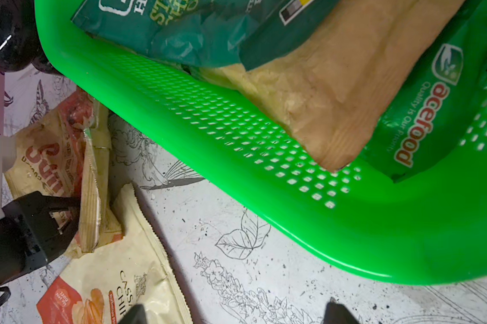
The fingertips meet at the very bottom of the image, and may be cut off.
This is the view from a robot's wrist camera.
I can touch the green basket seen at (323, 225) with my fingertips by moving 3.7 centimetres to the right, 0.4 centimetres up and 4.1 centimetres forward.
